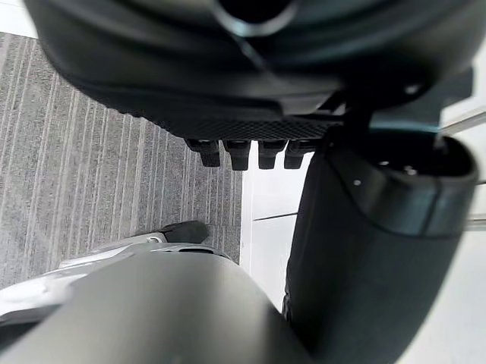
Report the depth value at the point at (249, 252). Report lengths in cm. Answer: That's 58.1 centimetres.
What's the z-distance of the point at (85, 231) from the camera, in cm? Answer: Maybe 54.3 centimetres.
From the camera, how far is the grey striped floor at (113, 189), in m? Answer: It's 0.574 metres away.
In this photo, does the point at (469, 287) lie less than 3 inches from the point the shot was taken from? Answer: no
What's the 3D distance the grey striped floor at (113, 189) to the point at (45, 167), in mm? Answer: They're about 153 millimetres apart.
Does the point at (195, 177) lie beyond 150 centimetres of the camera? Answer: no
